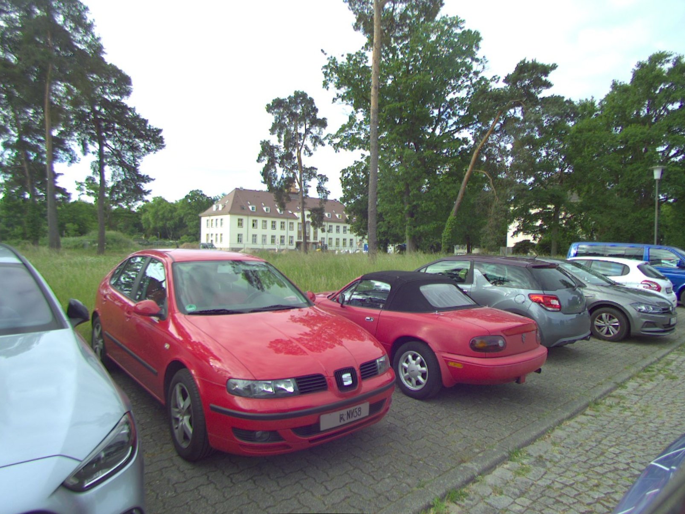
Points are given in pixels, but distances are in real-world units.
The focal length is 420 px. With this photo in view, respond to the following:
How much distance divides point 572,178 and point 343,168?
35.2 meters

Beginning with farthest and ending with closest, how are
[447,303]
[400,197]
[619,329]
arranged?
[400,197], [619,329], [447,303]

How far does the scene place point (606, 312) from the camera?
26.7 feet

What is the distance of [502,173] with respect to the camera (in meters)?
44.3

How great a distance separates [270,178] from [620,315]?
49.9m

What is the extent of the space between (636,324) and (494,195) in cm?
3739

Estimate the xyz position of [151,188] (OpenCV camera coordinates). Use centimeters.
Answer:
(-1972, -676, 4287)

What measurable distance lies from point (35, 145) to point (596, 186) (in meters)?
69.4

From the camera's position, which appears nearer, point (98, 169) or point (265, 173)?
point (98, 169)

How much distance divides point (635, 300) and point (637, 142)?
61.6 m

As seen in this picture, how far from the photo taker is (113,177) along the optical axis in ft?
142

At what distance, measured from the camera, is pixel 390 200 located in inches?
1896

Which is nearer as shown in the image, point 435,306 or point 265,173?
point 435,306

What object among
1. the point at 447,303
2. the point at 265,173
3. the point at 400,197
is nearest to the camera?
the point at 447,303

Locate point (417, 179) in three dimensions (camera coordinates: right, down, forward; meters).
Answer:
(8.43, -8.38, 48.31)

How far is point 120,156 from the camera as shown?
1669 inches

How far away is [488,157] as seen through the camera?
146 ft

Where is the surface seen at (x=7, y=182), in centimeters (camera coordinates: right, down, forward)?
(-3587, -765, 4375)

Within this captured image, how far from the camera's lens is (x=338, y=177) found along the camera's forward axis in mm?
76431

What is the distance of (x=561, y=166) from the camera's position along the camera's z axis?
173 ft

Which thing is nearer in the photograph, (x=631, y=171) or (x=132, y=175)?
(x=132, y=175)

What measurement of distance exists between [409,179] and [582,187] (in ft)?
89.0

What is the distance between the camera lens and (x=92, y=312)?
2.98 m
